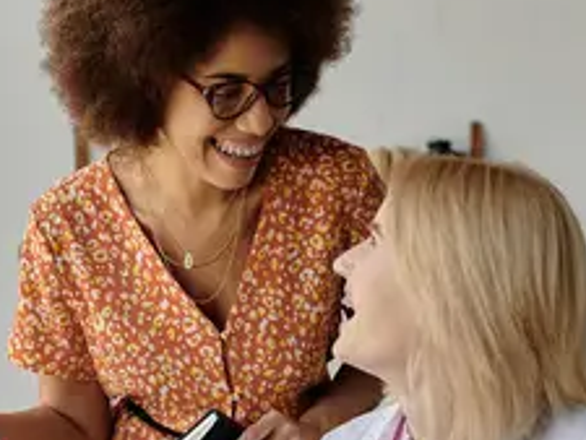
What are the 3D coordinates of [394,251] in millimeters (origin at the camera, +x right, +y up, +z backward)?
(85, -26, -1575)

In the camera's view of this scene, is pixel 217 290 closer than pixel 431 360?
No

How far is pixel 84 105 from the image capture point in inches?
85.1

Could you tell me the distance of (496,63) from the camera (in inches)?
151

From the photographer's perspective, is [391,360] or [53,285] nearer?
[391,360]

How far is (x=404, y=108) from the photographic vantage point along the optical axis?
390 centimetres

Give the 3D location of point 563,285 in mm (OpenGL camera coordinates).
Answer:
(215, -52, -1510)

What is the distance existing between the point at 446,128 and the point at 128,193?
1.76m

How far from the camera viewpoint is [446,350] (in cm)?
150

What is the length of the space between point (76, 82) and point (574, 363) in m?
0.85

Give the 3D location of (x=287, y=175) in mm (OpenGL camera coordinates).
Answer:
(-6, 50, -2125)

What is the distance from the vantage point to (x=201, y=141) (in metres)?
2.05

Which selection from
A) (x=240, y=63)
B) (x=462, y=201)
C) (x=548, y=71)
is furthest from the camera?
(x=548, y=71)

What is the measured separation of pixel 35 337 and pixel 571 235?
853mm

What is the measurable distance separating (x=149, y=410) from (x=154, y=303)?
0.12 m

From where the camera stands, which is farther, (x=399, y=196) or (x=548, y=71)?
(x=548, y=71)

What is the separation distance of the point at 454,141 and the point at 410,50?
215mm

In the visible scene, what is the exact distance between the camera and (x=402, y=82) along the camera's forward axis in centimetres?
391

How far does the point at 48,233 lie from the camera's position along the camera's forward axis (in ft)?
7.06

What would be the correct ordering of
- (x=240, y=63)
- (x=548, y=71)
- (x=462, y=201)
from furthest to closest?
(x=548, y=71) > (x=240, y=63) > (x=462, y=201)

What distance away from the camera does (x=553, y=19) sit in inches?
150

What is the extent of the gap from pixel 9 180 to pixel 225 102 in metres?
2.05

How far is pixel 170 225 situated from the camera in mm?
2150
